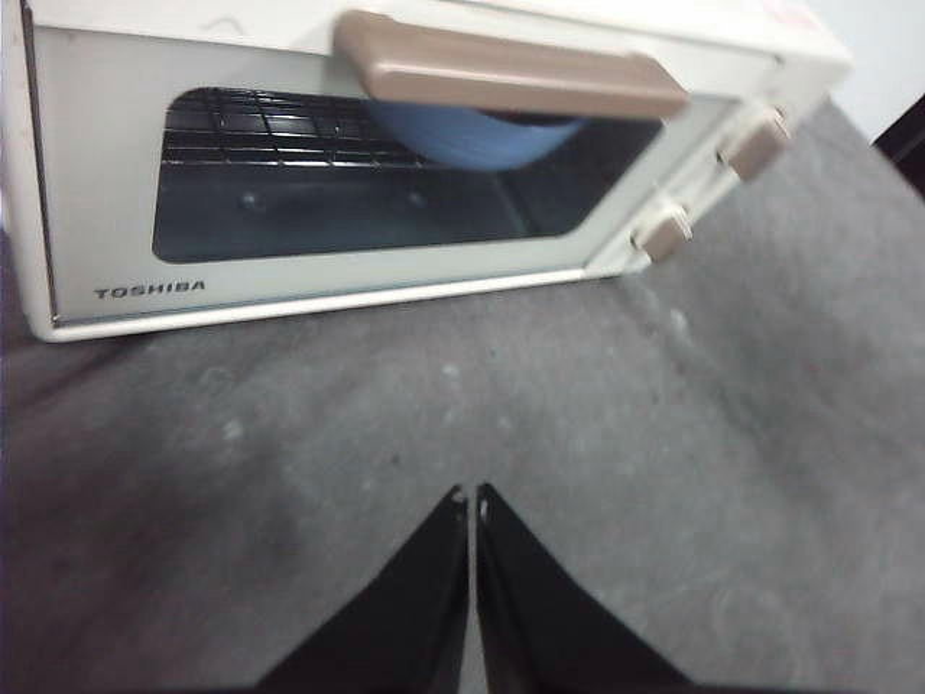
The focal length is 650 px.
Does the extended centerline of the gripper come within 2 cm of the blue bowl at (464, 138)?
[A] No [B] Yes
=> A
Would moving the gripper 24 cm in its pointing direction leave it still before the blue bowl?
[A] Yes [B] No
=> B
